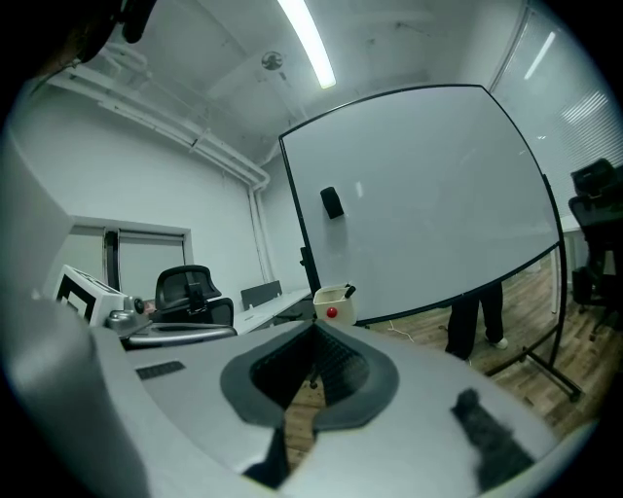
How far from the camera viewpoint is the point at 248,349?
61 millimetres

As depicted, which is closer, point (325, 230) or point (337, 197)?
point (337, 197)

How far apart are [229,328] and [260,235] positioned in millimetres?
2467

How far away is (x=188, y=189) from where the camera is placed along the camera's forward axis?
4.607 ft

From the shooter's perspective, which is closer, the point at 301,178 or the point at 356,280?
the point at 356,280

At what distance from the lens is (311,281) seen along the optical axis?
1.756ft

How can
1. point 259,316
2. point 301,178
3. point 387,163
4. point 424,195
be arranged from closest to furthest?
point 424,195
point 387,163
point 301,178
point 259,316

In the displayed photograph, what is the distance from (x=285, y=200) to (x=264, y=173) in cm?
61.7

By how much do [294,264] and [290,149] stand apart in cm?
194.8

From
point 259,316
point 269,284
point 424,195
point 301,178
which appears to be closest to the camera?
point 424,195

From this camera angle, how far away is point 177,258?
1279 mm

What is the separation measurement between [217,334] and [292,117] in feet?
10.347

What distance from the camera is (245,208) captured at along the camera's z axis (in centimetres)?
234.6

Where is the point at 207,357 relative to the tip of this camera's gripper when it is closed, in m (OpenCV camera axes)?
(-0.039, -0.005, -0.060)

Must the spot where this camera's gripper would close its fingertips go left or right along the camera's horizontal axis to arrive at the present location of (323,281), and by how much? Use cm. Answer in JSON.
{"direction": "right", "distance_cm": 4.3}

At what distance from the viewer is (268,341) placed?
2.89 inches

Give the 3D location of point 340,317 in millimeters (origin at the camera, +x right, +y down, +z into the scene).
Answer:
(76, 201, 396)

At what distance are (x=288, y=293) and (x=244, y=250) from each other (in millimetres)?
973

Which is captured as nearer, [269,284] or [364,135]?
[364,135]

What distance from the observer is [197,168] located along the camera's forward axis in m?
1.550

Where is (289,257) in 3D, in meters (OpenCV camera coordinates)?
(-0.401, 0.160, 2.419)

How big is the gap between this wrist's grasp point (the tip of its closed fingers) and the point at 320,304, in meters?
0.341

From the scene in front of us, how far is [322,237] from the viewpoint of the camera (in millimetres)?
532

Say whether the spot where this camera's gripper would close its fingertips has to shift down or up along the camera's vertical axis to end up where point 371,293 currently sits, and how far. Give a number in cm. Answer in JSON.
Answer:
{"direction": "down", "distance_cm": 10.1}

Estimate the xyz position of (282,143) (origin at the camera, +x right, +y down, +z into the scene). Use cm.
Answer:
(-14.8, -50.0, 61.1)

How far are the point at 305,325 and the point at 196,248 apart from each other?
5.941ft

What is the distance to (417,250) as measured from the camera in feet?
1.375
